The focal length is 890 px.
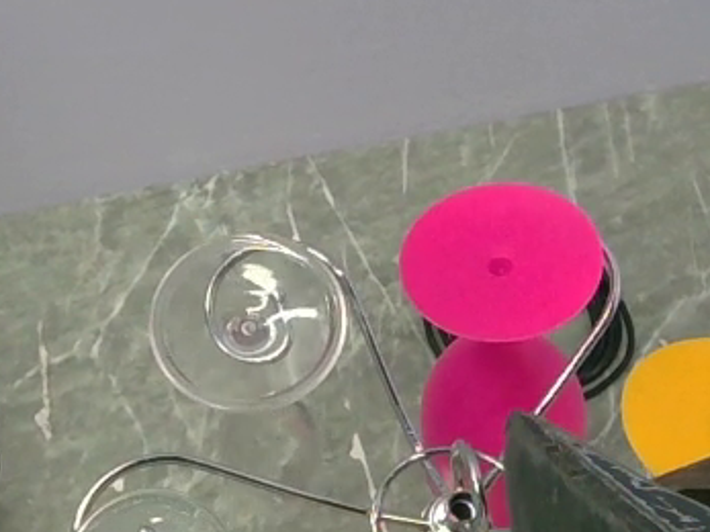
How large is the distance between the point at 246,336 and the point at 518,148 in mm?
569

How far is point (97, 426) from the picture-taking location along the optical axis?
649 millimetres

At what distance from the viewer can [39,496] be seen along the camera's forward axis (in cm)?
61.6

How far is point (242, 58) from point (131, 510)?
1.633ft

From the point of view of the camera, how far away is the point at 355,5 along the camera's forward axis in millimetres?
699

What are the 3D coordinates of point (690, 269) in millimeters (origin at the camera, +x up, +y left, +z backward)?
(-4, -279, -764)

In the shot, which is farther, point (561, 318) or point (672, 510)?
point (561, 318)

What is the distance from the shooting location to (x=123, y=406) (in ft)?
2.17

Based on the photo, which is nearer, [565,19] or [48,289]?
[48,289]

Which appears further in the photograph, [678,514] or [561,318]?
[561,318]

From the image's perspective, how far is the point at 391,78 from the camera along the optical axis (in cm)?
77.1

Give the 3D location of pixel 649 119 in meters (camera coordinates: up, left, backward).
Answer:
(0.135, -0.272, -0.857)

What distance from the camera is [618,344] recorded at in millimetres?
711

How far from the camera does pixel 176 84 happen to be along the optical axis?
0.71 meters

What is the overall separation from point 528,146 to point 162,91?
337mm

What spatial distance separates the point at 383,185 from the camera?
79.6 centimetres

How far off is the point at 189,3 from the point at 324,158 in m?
0.21

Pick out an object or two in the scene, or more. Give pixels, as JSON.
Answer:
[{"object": "pink glass", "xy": [498, 267]}]
